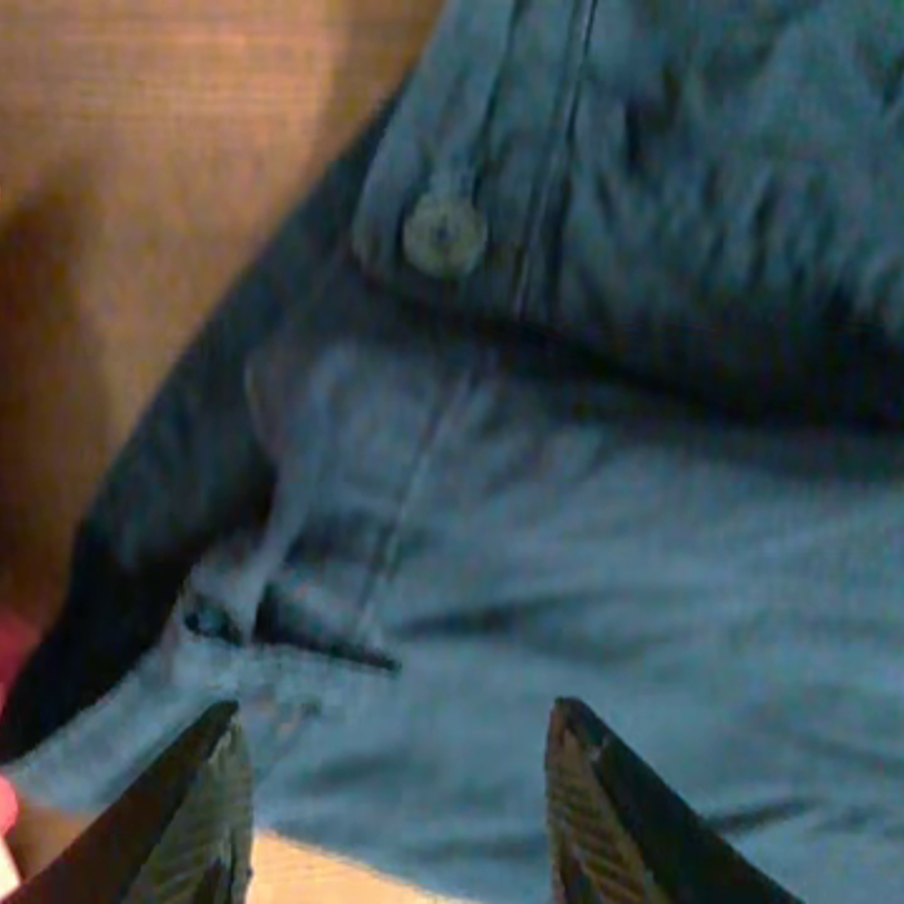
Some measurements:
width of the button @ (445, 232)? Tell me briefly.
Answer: Around 1.9 cm across.
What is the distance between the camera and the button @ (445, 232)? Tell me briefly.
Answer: Somewhere near 18.3 cm.
